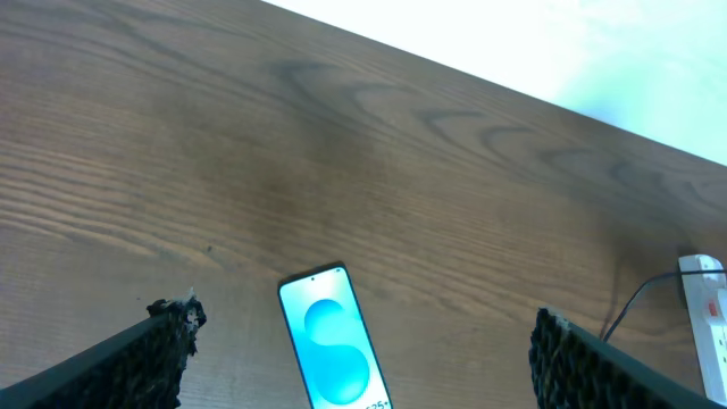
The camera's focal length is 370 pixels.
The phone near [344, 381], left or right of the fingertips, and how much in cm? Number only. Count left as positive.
2.1

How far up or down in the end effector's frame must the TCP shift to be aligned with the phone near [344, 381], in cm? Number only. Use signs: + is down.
24.2

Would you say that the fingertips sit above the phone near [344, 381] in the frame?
yes

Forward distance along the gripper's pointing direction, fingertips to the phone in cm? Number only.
17.7

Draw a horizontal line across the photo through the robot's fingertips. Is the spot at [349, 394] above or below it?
below

